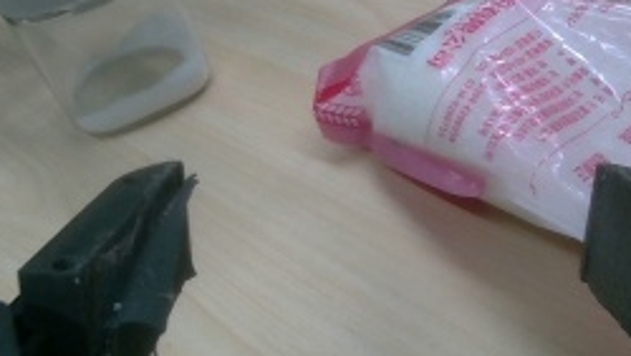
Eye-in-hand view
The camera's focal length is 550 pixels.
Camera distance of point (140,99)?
I'd say 26.6 centimeters.
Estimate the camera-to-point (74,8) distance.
Maybe 23.1 centimeters.
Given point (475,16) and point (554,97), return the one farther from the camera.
Point (475,16) lies farther out.
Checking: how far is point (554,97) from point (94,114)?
Around 20.5 centimeters, point to point.
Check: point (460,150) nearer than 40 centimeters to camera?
Yes.
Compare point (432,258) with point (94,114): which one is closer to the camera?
Point (432,258) sits closer.
